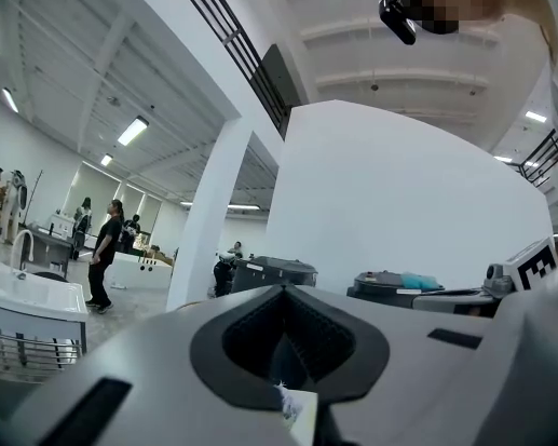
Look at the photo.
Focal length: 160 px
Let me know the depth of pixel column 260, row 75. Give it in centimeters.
about 191 centimeters
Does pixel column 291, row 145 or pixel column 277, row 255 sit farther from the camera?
pixel column 291, row 145
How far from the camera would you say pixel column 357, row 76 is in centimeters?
about 337 centimeters
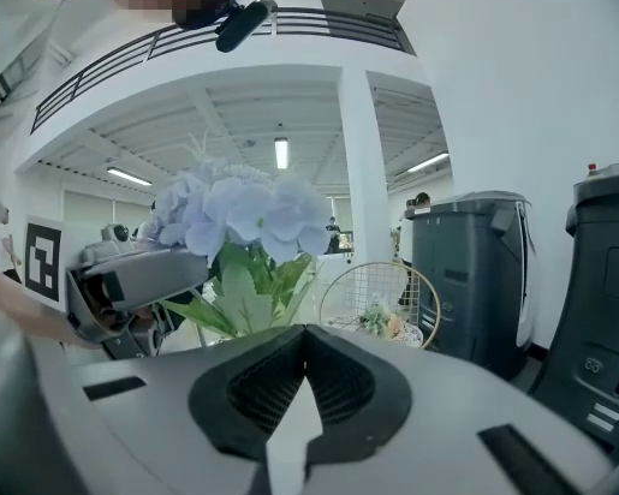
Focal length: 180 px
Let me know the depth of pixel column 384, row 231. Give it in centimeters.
about 128 centimeters
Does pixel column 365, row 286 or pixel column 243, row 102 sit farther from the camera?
pixel column 243, row 102
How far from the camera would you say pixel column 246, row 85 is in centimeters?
about 150 centimeters
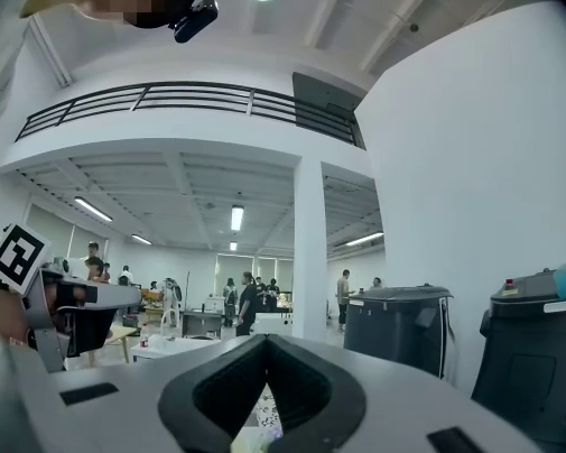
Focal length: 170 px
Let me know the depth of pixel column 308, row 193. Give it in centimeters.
about 159 centimeters
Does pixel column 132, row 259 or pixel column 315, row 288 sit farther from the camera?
pixel column 132, row 259
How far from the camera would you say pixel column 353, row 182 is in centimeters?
about 211 centimeters
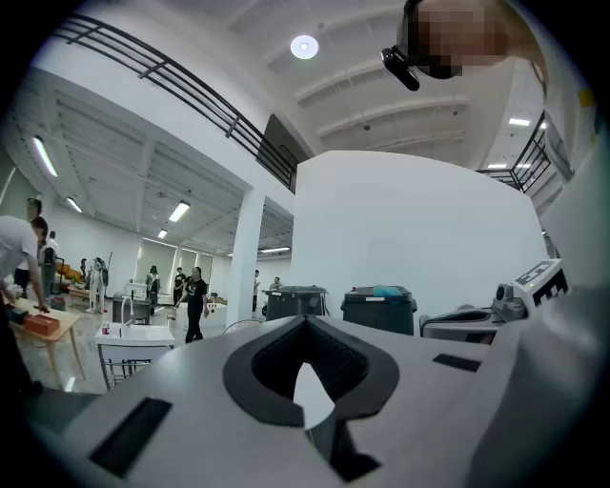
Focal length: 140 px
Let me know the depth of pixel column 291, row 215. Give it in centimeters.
about 270 centimeters
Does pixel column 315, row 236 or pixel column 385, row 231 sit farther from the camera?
pixel column 315, row 236
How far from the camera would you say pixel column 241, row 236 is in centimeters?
about 172 centimeters
